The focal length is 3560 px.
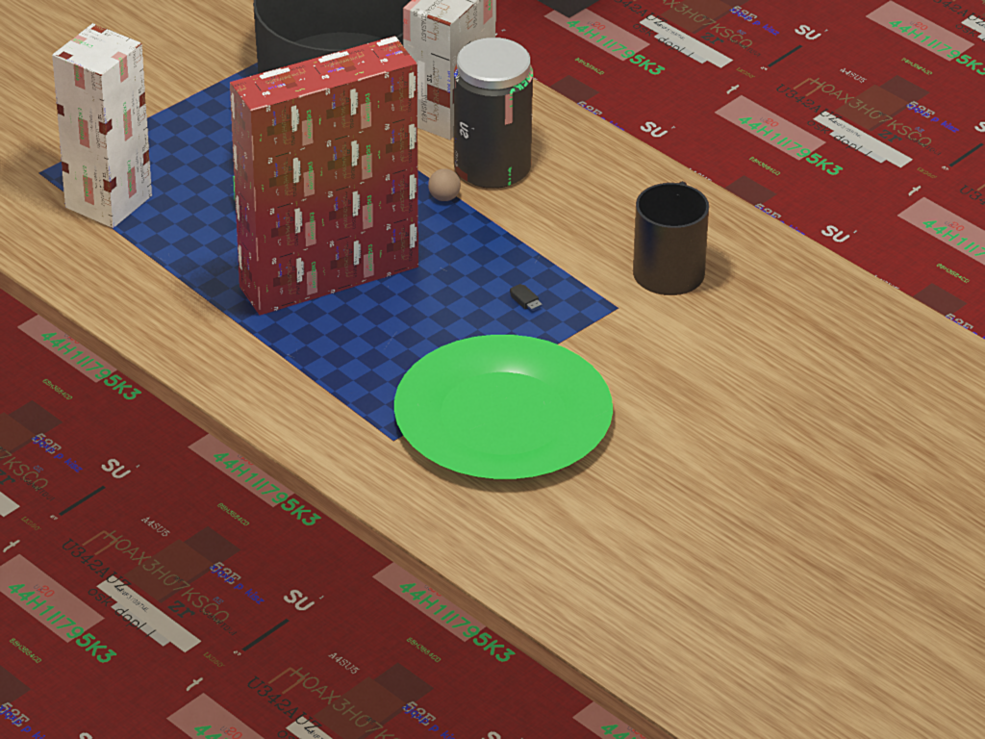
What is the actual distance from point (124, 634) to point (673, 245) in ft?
3.123

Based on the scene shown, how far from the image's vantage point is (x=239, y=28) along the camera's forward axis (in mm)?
4263

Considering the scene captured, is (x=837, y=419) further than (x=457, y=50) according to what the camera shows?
No

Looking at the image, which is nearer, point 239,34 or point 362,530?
point 362,530

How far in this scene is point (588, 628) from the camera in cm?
349.8

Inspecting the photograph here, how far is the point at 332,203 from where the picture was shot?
3.805 metres

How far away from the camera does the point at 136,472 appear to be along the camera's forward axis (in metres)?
4.594

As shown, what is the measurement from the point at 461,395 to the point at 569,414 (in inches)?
4.63

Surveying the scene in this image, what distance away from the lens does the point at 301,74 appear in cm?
372.2

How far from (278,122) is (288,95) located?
1.20 inches

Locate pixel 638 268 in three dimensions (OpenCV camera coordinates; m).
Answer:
(0.159, -0.110, 3.892)

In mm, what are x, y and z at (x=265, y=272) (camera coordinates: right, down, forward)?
(-244, -104, 3820)

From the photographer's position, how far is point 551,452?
3.676 m

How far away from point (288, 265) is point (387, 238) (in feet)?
0.386

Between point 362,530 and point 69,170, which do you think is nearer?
point 362,530

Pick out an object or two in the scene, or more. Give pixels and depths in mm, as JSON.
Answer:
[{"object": "box", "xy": [102, 124], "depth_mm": 3876}, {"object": "mug", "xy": [670, 239], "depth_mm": 3838}]

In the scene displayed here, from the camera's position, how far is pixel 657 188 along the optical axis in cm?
388.5

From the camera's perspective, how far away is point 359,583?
444.3cm
